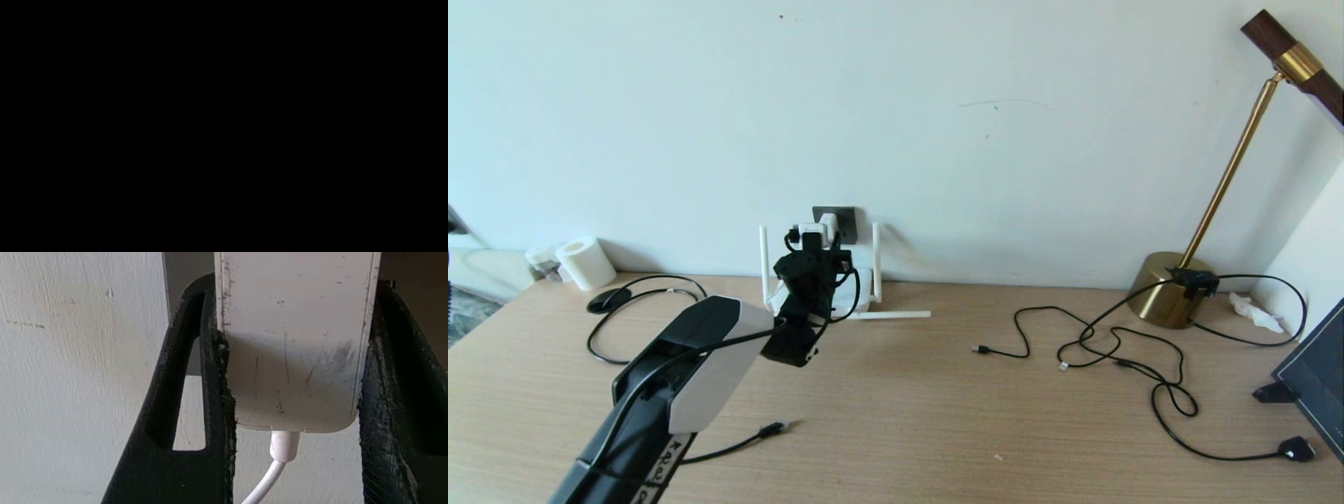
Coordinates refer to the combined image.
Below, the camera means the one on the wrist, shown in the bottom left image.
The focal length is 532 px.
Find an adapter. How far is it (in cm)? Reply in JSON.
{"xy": [298, 276], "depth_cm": 10.1}
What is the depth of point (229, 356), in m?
0.111
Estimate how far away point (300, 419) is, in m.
0.118
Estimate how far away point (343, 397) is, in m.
0.113
